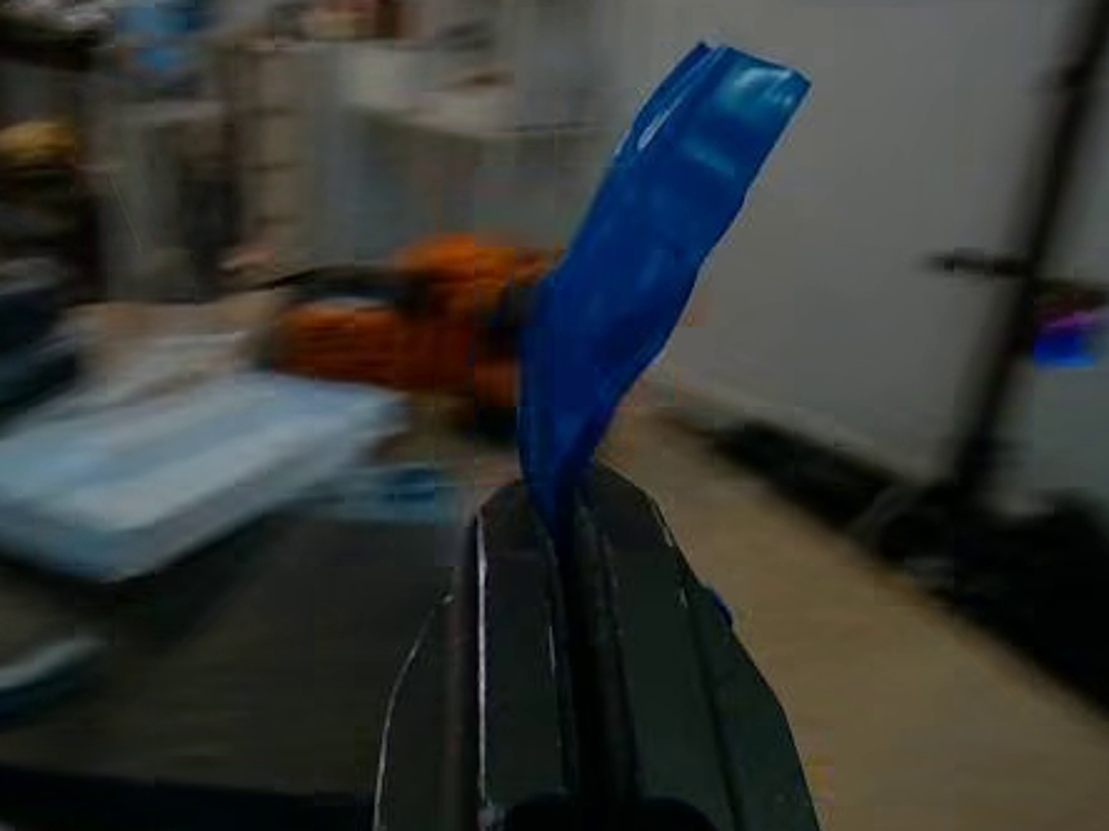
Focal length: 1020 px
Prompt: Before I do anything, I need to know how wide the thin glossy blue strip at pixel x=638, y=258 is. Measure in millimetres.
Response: 12 mm

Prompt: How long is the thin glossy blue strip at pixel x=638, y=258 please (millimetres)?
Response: 42 mm

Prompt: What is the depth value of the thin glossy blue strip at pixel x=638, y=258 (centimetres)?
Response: 8.7 cm

